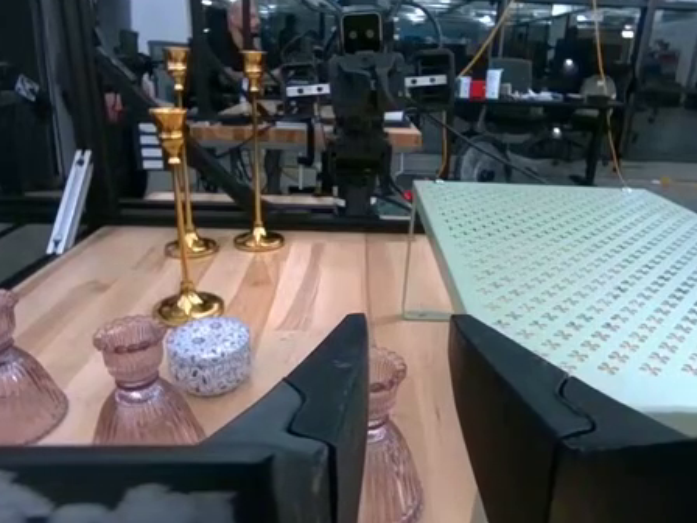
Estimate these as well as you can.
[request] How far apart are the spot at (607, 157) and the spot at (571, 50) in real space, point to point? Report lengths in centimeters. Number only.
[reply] 100.1
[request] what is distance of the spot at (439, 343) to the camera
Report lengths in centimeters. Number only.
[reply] 44.7
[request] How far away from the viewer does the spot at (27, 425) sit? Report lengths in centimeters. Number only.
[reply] 33.7
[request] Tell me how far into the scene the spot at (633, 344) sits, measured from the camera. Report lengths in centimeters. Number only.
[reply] 19.6
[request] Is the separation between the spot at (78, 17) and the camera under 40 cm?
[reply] No
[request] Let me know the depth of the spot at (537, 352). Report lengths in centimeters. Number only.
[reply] 18.9
